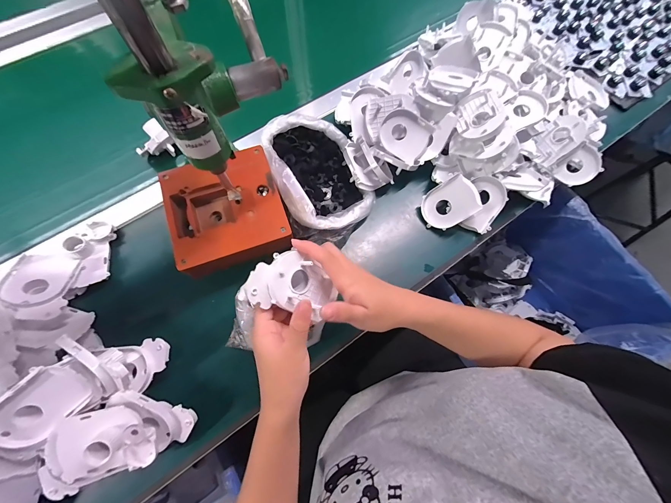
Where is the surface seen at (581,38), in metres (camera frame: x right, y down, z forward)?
(0.503, -0.435, 0.583)

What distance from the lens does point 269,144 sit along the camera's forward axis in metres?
0.441

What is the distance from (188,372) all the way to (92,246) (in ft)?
0.766

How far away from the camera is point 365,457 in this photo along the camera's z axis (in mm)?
286

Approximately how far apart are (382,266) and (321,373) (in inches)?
10.98

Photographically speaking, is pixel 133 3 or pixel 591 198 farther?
pixel 591 198

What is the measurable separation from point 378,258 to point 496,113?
0.263 metres

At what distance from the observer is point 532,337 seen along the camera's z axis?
341 millimetres

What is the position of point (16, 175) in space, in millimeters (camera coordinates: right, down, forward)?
(-1316, -315, 1179)

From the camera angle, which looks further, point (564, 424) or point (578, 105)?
point (578, 105)

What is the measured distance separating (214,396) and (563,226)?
2.665 ft

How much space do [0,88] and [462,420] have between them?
5.774 ft

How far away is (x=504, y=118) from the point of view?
0.392 meters

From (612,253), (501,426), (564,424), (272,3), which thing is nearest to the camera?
(564,424)

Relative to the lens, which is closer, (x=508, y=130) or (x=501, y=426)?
(x=501, y=426)

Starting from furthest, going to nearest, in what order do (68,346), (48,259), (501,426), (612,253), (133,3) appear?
(612,253) → (48,259) → (68,346) → (501,426) → (133,3)

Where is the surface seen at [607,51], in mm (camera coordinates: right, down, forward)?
(544, -400, 571)

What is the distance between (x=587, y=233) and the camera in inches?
25.68

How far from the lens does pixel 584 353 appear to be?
29.3 cm

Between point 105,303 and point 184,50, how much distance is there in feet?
1.206

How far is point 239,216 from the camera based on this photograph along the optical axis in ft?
1.273

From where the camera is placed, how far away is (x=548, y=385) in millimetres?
260

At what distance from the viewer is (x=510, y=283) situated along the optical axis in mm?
764
